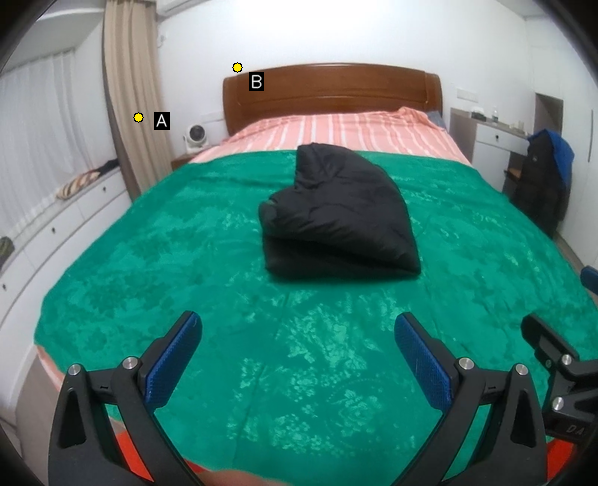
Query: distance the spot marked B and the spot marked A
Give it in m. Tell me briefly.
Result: Looks like 1.00 metres.
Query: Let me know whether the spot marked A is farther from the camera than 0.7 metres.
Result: yes
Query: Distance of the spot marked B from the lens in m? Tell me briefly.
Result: 1.54 metres or so.
